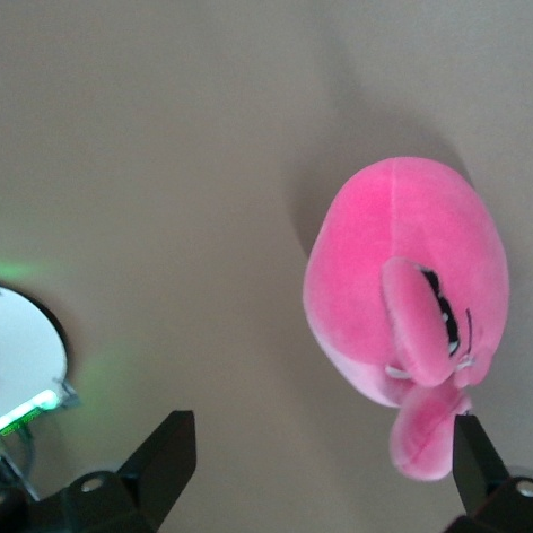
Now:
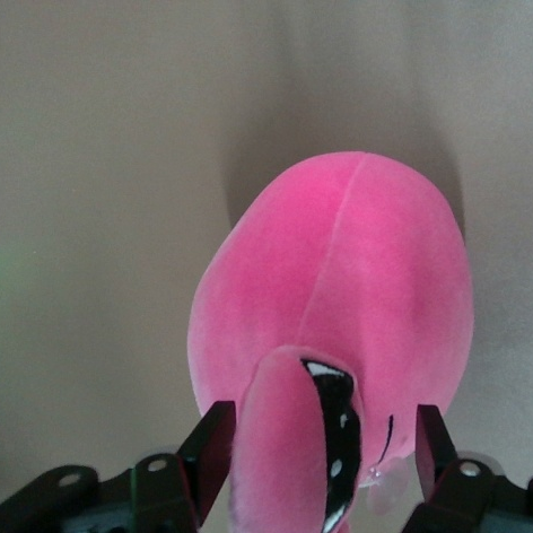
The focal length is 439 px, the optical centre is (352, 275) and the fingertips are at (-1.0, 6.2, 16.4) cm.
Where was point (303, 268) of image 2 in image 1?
[381, 229]
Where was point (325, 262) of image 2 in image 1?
[394, 222]
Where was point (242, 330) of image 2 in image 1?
[354, 278]
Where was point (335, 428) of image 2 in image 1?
[437, 295]
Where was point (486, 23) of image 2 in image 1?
[447, 53]
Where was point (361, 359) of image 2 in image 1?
[440, 271]
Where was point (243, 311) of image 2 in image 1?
[351, 267]
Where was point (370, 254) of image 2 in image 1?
[421, 209]
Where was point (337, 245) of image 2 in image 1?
[398, 210]
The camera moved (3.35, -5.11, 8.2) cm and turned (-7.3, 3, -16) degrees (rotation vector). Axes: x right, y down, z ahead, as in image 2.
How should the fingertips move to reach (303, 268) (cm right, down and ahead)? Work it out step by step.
Same point in image 1: (381, 229)
Lens distortion: small
With the camera's turn undone = (381, 229) rotated by (7.3, -3, 16) degrees = (378, 179)
Parallax in y = 179 − 268 = -89 px
Pixels from centre = 179 − 275 = -96 px
Depth = (focal length × move down − pixels from centre × move ahead) / parallax = (439 × (-5.11) − (-96) × 8.2) / (-89) = (-2243.29 − (-787.2)) / (-89) = -1456.09 / (-89) = 16.4 cm
Right of the camera = (x − centre x) × depth / focal length = (303 − 352) × 16.4 / 439 = -1.8 cm
Down from the camera = (y − centre y) × depth / focal length = (268 − 275) × 16.4 / 439 = -0.3 cm
Offset = (right, down, depth) − fingertips = (-1.8, -0.3, 16.4) − (-1.0, 6.2, 16.4) = (-0.8, -6.5, 0.0) cm
Is that point where the fingertips would close? no
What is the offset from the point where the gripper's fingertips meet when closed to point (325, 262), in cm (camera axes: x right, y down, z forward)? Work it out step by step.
Same point in image 1: (394, 222)
Lens distortion: small
With the camera's turn undone = (394, 222) rotated by (7.3, -3, 16) degrees = (393, 176)
Parallax in y = 176 − 262 = -86 px
Pixels from centre = 176 − 275 = -99 px
Depth = (focal length × move down − pixels from centre × move ahead) / parallax = (439 × (-5.11) − (-99) × 8.2) / (-86) = (-2243.29 − (-811.8)) / (-86) = -1431.49 / (-86) = 16.6 cm
Right of the camera = (x − centre x) × depth / focal length = (325 − 352) × 16.6 / 439 = -1.0 cm
Down from the camera = (y − centre y) × depth / focal length = (262 − 275) × 16.6 / 439 = -0.5 cm
Offset = (right, down, depth) − fingertips = (-1.0, -0.5, 16.6) − (-1.0, 6.2, 16.4) = (0.0, -6.7, 0.2) cm
Is that point where the fingertips would close? no
